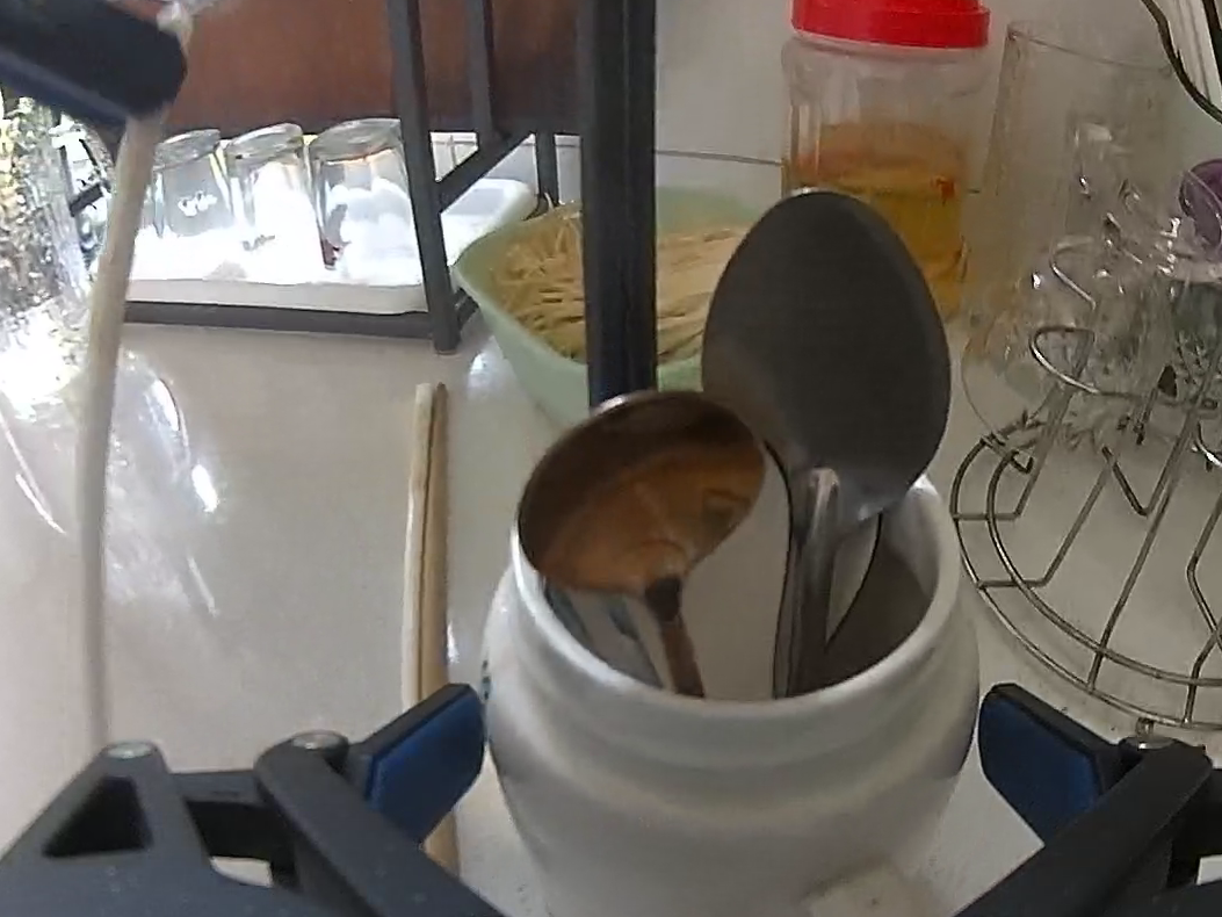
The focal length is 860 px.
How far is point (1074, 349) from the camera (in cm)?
27.2
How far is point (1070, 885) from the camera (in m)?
0.063
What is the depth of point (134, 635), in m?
0.252
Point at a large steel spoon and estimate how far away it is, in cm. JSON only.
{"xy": [825, 339], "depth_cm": 10.3}
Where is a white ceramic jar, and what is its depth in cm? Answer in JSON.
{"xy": [658, 811], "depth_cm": 9.8}
